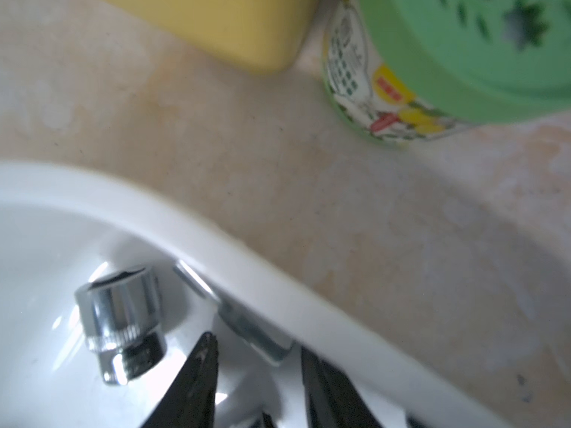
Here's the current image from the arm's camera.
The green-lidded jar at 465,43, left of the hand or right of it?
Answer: right
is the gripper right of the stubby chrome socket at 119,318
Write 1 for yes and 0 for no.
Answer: 1
